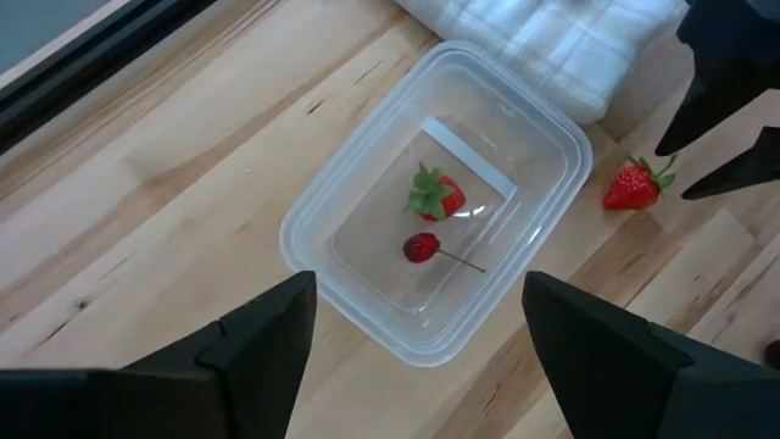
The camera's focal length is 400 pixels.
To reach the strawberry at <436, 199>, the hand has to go right.
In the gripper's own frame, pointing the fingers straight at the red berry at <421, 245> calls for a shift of 1 cm to the right and 5 cm down.
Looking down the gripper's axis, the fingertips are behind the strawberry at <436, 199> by 14 cm.
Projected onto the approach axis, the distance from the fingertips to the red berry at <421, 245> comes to 15 cm.
